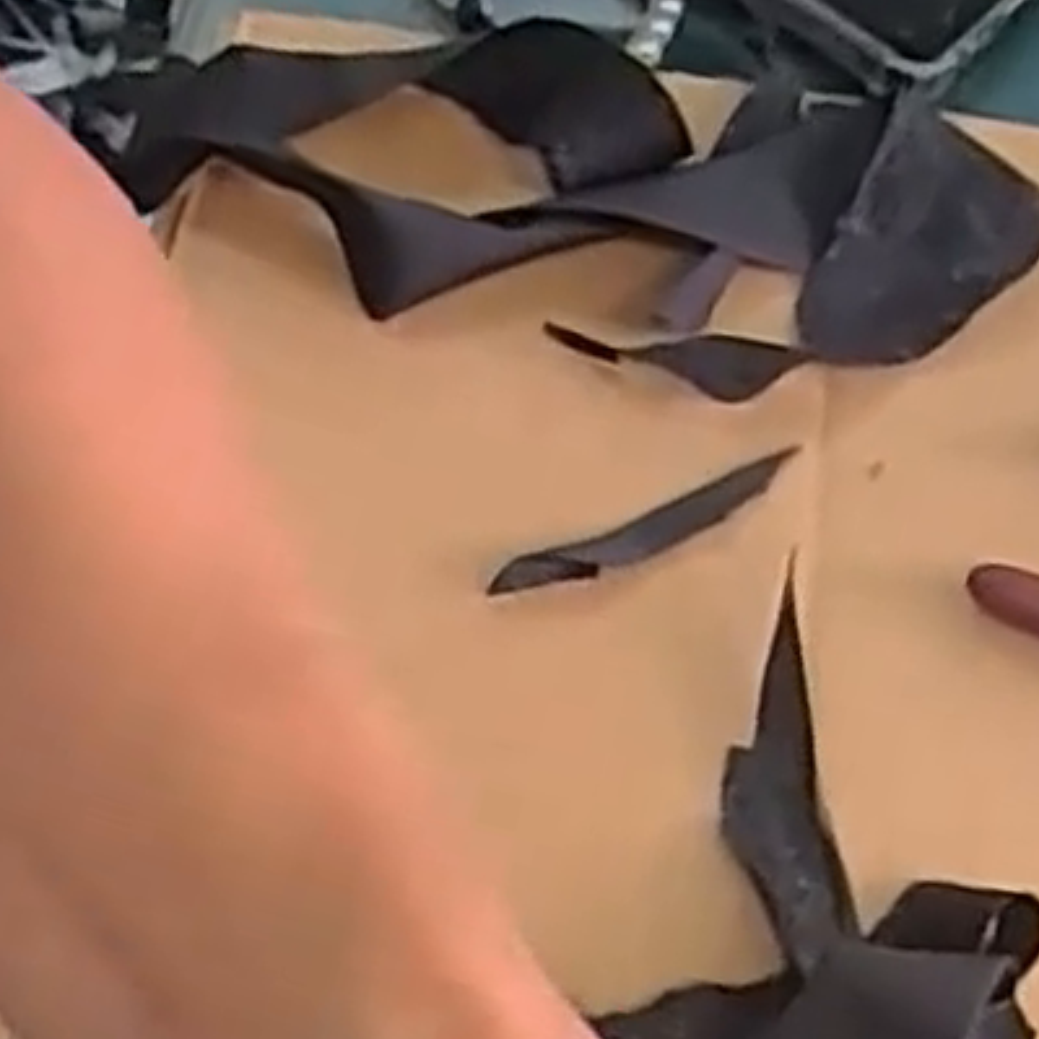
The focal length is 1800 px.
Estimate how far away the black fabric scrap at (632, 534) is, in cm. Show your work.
Edges: (487, 585), (789, 462)
Physical span ≈ 5.9 cm
Apparent span = √((789 - 487)² + (585 - 462)²) = 326 px
Depth = focal length · physical span / apparent span = 1800 · 5.9 / 326 = 32.6 cm
